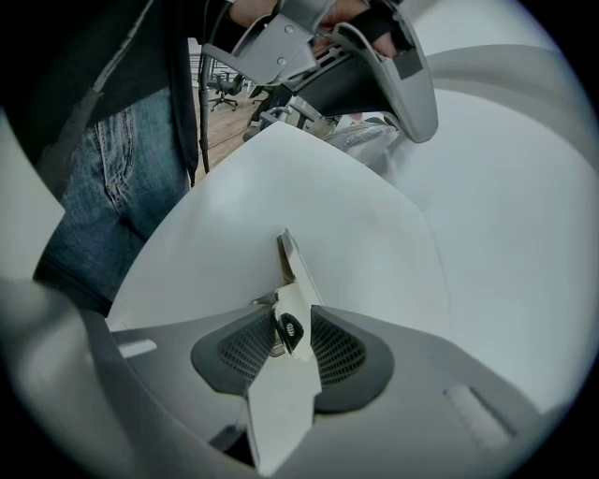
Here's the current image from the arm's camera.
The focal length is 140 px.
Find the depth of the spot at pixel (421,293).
approximately 8.8 inches
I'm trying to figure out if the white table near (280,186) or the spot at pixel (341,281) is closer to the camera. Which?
the spot at pixel (341,281)
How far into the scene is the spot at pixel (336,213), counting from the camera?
approximately 9.1 inches
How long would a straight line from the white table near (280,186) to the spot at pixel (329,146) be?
approximately 10.7 inches
